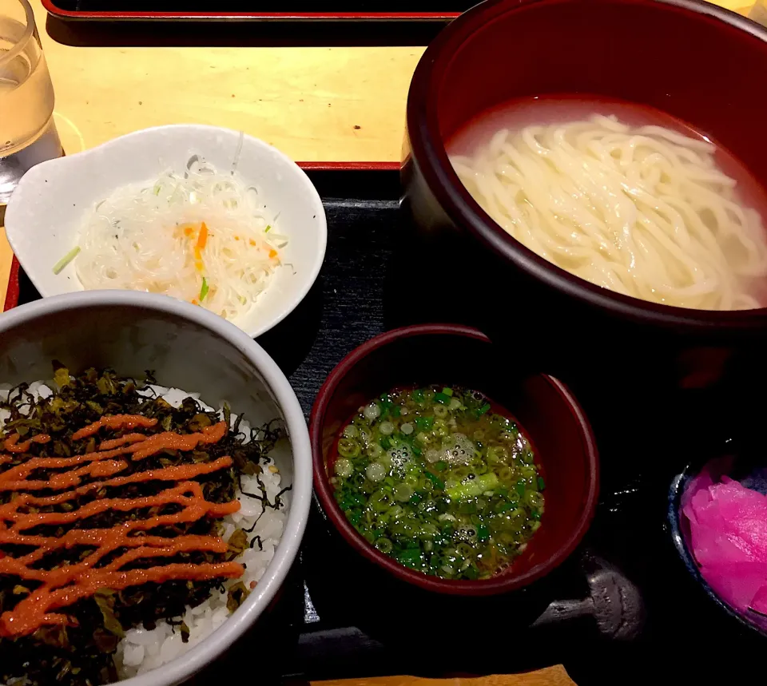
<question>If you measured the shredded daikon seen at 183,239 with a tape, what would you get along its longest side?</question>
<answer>3.5 inches.</answer>
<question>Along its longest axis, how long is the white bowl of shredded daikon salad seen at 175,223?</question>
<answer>5.4 inches.</answer>
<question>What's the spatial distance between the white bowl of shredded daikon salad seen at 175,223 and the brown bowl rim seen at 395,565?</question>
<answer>7.5 inches.</answer>
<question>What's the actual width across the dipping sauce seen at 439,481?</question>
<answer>3.2 inches.</answer>
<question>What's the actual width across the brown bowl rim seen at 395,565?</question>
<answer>3.9 inches.</answer>
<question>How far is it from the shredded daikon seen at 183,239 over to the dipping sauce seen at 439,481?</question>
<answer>6.1 inches.</answer>
